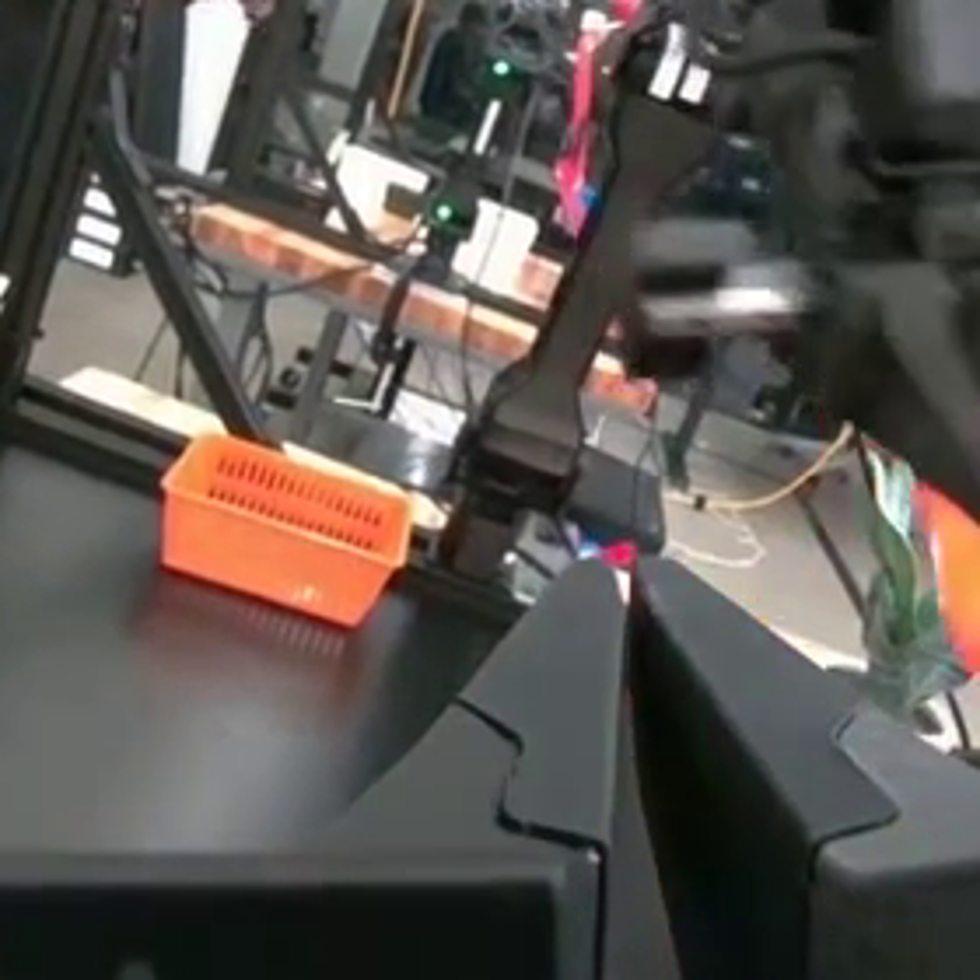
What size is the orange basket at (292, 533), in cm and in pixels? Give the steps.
True size ≈ 14.4 cm
Opposite edges: (167, 492), (397, 566)
Size in the image = sqrt((397 - 167)^2 + (566 - 492)^2) = 242 px
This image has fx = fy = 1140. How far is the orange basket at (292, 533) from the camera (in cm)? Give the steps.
Depth = focal length * true size / size in the image = 1140 * 14.4 / 242 = 67.8 cm
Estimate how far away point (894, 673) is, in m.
0.711
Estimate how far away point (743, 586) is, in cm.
339.9
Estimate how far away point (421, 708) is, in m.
0.647
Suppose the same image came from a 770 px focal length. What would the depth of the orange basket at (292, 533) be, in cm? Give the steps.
Depth = focal length * true size / size in the image = 770 * 14.4 / 242 = 45.8 cm
